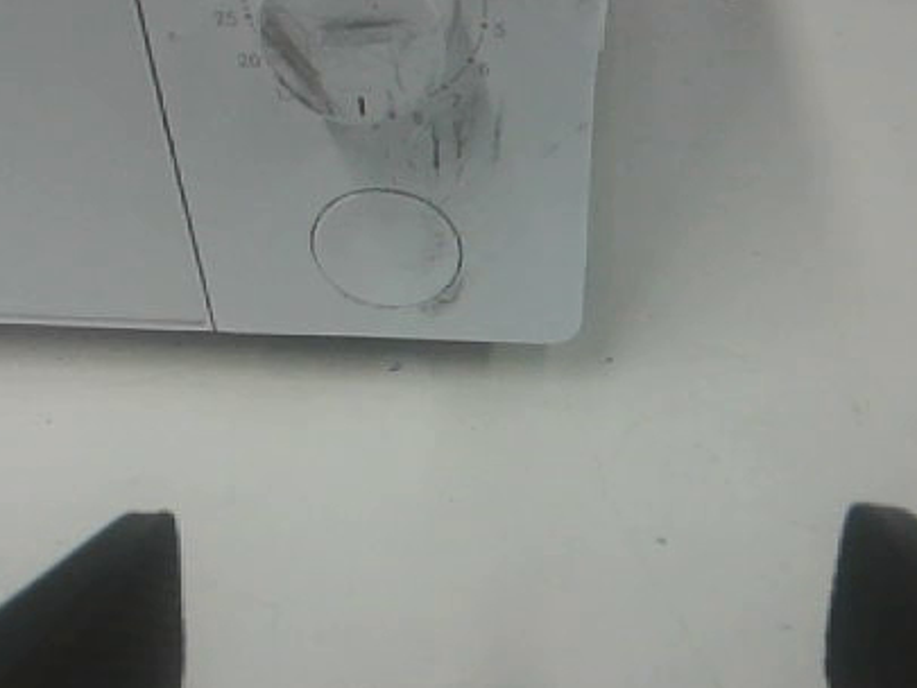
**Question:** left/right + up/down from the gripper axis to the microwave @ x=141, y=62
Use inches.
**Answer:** left: 2.9 / up: 1.3

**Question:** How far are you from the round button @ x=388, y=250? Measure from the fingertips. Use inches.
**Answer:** 6.0

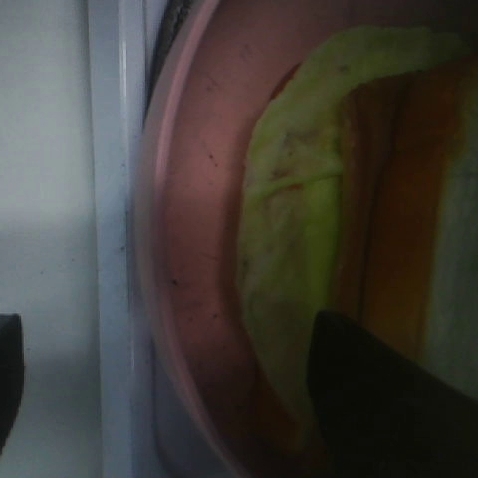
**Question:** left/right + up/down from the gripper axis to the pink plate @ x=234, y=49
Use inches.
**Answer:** right: 0.9 / up: 2.6

